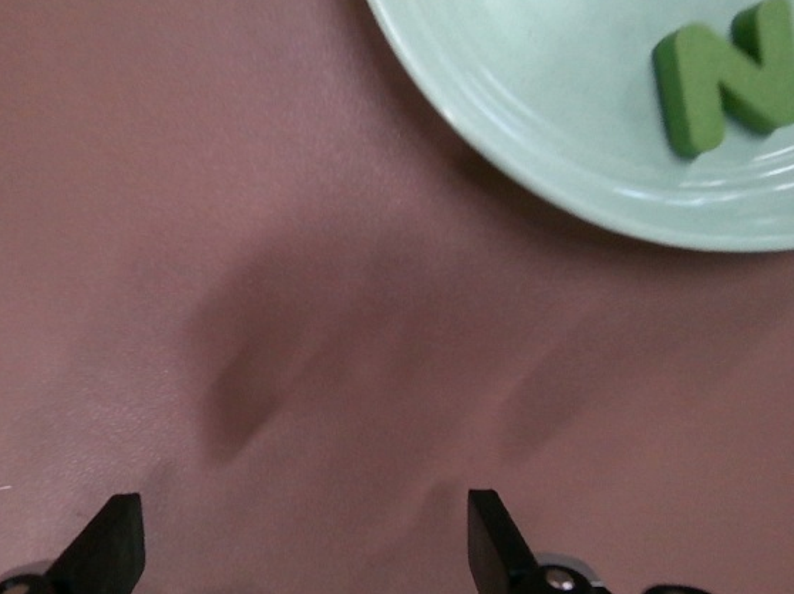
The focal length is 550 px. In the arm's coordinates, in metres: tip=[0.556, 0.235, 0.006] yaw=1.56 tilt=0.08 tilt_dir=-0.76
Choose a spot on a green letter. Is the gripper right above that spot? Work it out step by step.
Green letter: pixel (703, 74)
Going straight down, the gripper lands at: (309, 482)
Gap right in the image ≈ 0.104 m
Gap up in the image ≈ 0.119 m
Image right, in the arm's axes = (cos(yaw), sin(yaw)) = (cos(1.56), sin(1.56)) = (0.011, 1.000)
Image up, in the arm's axes = (-sin(yaw), cos(yaw)) = (-1.000, 0.011)
Move = gap right × image right + gap up × image up = 0.104 × (0.011, 1.000) + 0.119 × (-1.000, 0.011) = (-0.118, 0.105) m
Goal = tip + move = (0.556, 0.235) + (-0.118, 0.105) = (0.438, 0.340) m
Length of the move = √((-0.118)² + 0.105²) = 0.158 m
Lined up (within 0.02 m)? 0.158 ≥ 0.02, so no
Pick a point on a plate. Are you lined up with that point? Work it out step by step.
Plate: pixel (527, 49)
Going straight down, the gripper lands at: (309, 482)
Gap right in the image ≈ 0.061 m
Gap up in the image ≈ 0.127 m
Image right, in the arm's axes = (cos(yaw), sin(yaw)) = (cos(1.56), sin(1.56)) = (0.011, 1.000)
Image up, in the arm's axes = (-sin(yaw), cos(yaw)) = (-1.000, 0.011)
Move = gap right × image right + gap up × image up = 0.061 × (0.011, 1.000) + 0.127 × (-1.000, 0.011) = (-0.126, 0.062) m
Goal = tip + move = (0.556, 0.235) + (-0.126, 0.062) = (0.430, 0.297) m
Length of the move = √((-0.126)² + 0.062²) = 0.140 m
Lined up (within 0.02 m)? 0.140 ≥ 0.02, so no
